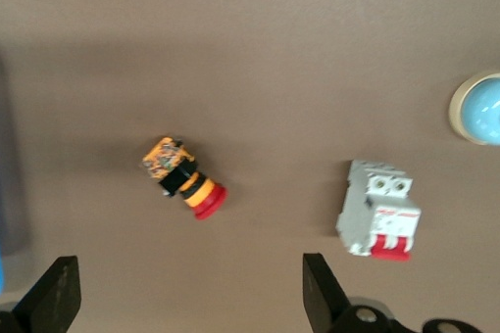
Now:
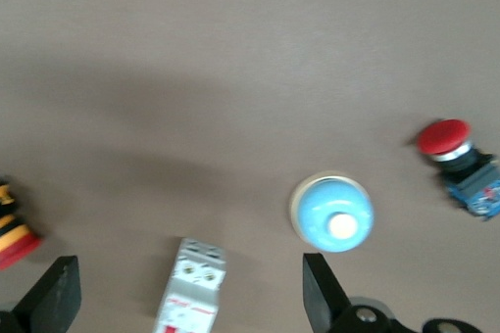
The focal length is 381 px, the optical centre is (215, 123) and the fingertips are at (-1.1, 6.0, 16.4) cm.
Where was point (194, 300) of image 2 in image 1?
[398, 207]
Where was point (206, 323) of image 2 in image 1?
[412, 225]
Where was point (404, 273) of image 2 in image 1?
out of view
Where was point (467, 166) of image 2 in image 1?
out of view
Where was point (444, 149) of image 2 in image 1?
out of view
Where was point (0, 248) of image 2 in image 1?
[198, 201]
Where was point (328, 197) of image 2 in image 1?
[498, 94]
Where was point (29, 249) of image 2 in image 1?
[224, 197]
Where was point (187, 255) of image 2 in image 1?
[372, 172]
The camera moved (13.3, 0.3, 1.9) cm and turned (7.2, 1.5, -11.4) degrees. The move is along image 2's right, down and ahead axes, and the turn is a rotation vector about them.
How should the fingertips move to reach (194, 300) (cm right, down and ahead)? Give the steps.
Same point in image 1: (398, 207)
Lens distortion: small
Corrected for the turn = (398, 207) rotated by (-7.2, -1.5, 11.4) degrees = (368, 293)
Shift in x = 368 - 194 = 174 px
Pixels from centre = 368 - 215 = 153 px
Depth = (focal length · move right - pixels from centre · move ahead) / shift = (381 · 13.3 - 153 · 1.9) / 174 = (5067.3 - 290.7) / 174 = 4776.6 / 174 = 27.5 cm
Right of the camera = (x - centre x) · depth / focal length = (194 - 215) · 27.5 / 381 = -1.5 cm
Down from the camera = (y - centre y) · depth / focal length = (300 - 123) · 27.5 / 381 = 12.8 cm
Offset = (right, down, depth) - fingertips = (-1.5, 12.8, 27.5) - (-1.1, 6.0, 16.4) = (-0.4, 6.8, 11.1) cm
Would closing now pinch that exact spot? no
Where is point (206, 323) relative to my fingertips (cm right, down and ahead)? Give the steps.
Same point in image 1: (412, 225)
Lens distortion: small
Corrected for the turn = (412, 225) rotated by (-7.2, -1.5, 11.4) degrees = (379, 315)
Shift in x = 379 - 206 = 173 px
Pixels from centre = 379 - 215 = 164 px
Depth = (focal length · move right - pixels from centre · move ahead) / shift = (381 · 13.3 - 164 · 1.9) / 173 = (5067.3 - 311.6) / 173 = 4755.7 / 173 = 27.5 cm
Right of the camera ≈ -0.7 cm
Down from the camera ≈ 14.7 cm
Offset = (right, down, depth) - fingertips = (-0.7, 14.7, 27.5) - (-1.1, 6.0, 16.4) = (0.4, 8.7, 11.1) cm
Would closing now pinch that exact spot? no
